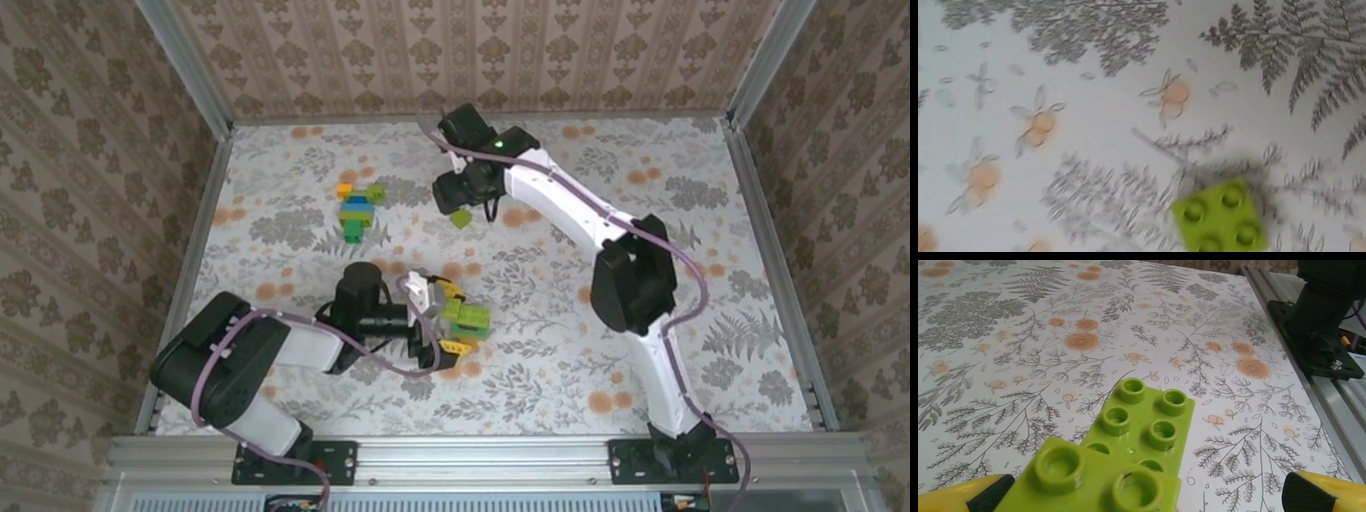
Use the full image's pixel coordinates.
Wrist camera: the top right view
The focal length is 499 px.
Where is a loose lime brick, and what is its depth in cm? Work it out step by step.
Position in the image: (1220, 224)
Opposite edges: (1181, 239), (1257, 211)
Span in pixels = √((1257 − 1181)² + (239 − 211)²) = 81 px
Real span ≈ 3.2 cm
Depth = focal length × real span ÷ span in pixels = 499 × 3.2 ÷ 81 = 19.7 cm
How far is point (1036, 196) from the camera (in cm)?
22.4
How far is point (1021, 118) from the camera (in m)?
0.226
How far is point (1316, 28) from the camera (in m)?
0.220
